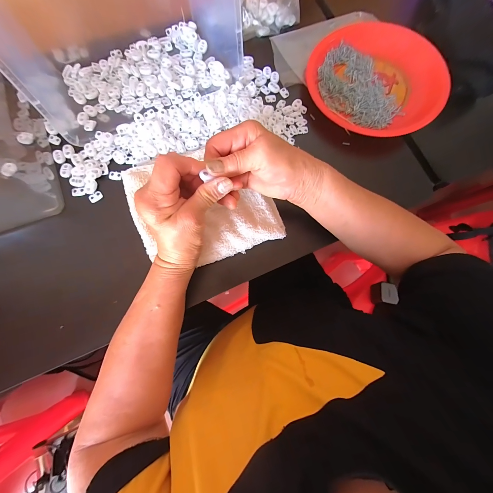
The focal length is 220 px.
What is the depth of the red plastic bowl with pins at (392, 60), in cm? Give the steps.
Endpoints: (305, 79), (450, 79)
Actual size ≈ 24.7 cm
Size in the image = 450 - 305 = 145 px
Depth = focal length * actual size / size in the image = 220 * 24.7 / 145 = 37.5 cm
